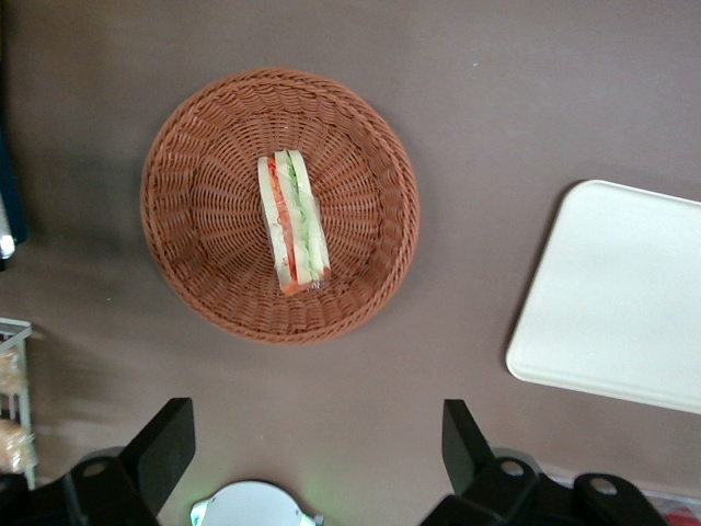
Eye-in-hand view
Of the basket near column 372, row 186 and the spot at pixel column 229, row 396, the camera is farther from the spot at pixel column 229, row 396.
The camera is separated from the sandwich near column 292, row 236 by 40.7cm.
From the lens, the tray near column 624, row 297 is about 52.4cm away.
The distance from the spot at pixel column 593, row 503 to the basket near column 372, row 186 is 41.1cm.
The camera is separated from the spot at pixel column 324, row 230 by 48.8cm.
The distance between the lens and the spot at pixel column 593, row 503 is 9.0cm.
